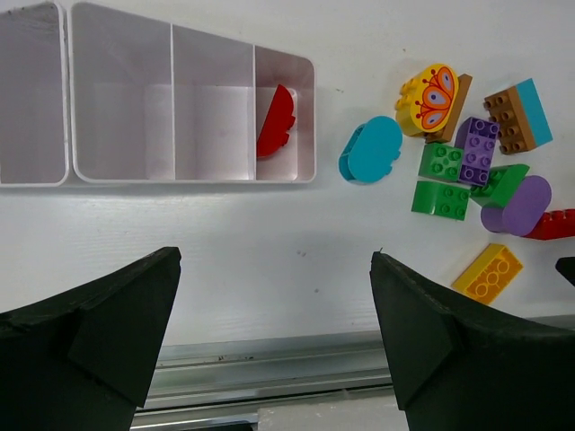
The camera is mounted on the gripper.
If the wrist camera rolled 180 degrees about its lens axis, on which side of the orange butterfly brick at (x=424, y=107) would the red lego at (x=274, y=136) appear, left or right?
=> right
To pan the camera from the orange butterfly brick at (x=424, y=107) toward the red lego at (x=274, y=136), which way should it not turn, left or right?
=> right
